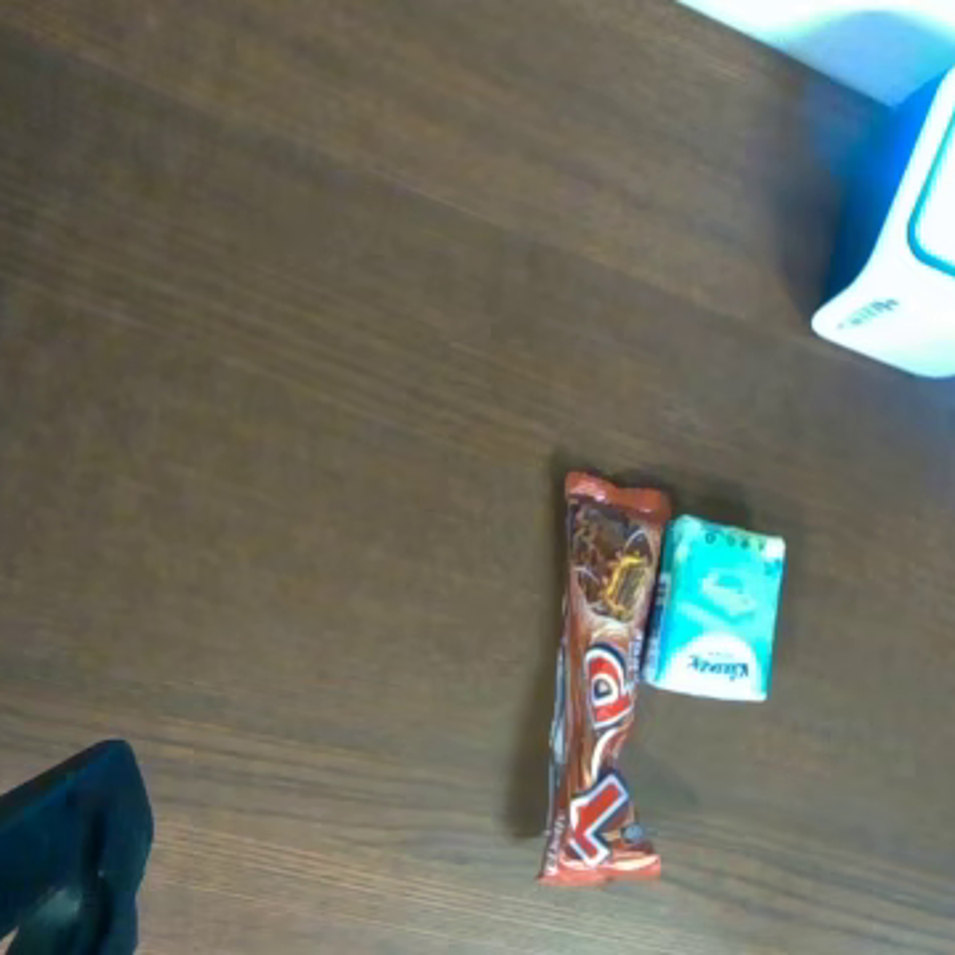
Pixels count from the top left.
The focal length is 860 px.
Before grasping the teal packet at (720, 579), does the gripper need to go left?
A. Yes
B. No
B
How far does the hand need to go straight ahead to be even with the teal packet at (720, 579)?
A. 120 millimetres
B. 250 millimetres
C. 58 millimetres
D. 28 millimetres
B
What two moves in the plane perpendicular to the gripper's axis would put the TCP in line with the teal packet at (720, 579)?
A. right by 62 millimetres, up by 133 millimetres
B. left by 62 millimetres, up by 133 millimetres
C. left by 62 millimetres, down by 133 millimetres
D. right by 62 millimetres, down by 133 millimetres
D
